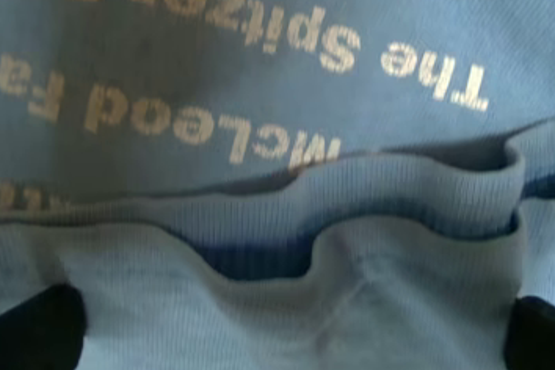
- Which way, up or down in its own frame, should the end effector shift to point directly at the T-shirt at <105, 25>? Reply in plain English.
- Move the gripper up.
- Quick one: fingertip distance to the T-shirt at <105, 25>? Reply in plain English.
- 0.062 m, roughly.
